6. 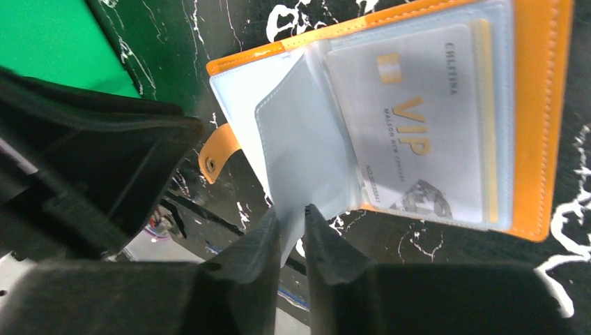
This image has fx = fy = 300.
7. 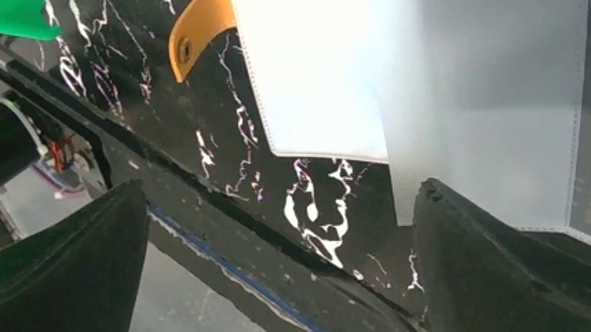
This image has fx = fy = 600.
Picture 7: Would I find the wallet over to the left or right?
right
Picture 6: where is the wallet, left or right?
right
